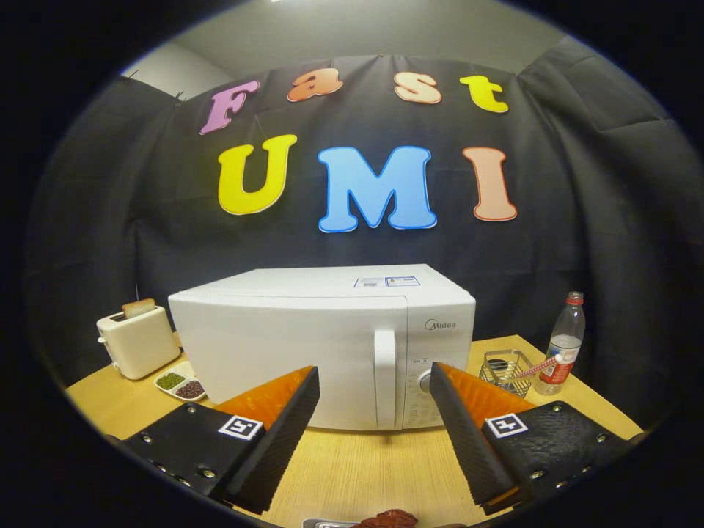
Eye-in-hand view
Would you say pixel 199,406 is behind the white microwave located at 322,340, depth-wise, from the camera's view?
no

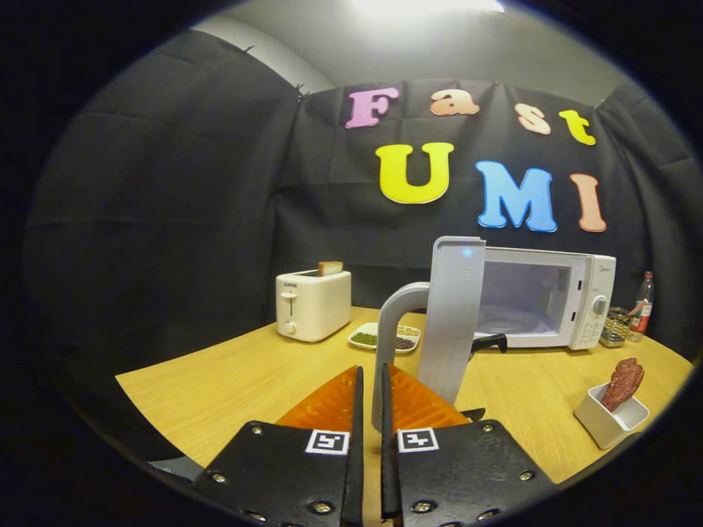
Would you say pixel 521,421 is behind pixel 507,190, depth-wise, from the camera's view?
no

